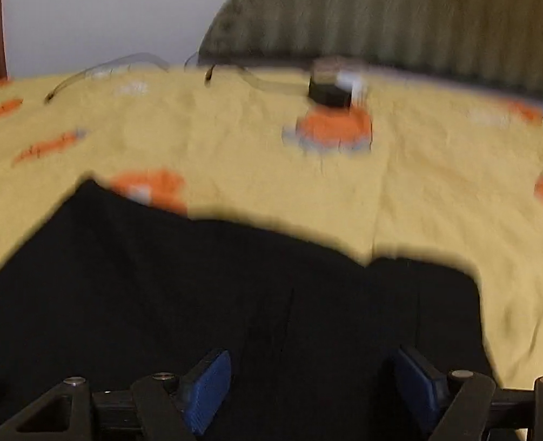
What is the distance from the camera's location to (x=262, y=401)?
0.149 metres

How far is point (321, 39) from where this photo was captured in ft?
3.355

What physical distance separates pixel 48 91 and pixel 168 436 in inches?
32.10

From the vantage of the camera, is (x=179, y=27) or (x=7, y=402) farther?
(x=179, y=27)

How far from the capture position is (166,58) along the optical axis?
1116 mm

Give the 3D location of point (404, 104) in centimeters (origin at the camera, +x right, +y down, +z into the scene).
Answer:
(20.4, -18.5, 59.1)

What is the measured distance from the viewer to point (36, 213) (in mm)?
311

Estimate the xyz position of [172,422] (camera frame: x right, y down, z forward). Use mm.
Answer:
(-21, 39, 71)

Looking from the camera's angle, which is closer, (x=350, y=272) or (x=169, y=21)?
(x=350, y=272)

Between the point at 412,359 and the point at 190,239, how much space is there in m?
0.153

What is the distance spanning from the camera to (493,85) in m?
1.026

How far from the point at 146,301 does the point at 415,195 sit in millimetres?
245

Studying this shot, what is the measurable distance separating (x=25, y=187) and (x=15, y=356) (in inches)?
9.20

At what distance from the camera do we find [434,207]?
1.059 ft

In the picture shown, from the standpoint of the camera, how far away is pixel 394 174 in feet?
1.220

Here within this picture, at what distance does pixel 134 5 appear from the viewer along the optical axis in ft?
3.384

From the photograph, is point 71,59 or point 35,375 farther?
point 71,59

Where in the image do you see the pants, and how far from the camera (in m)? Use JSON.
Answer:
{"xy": [209, 299], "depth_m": 0.198}
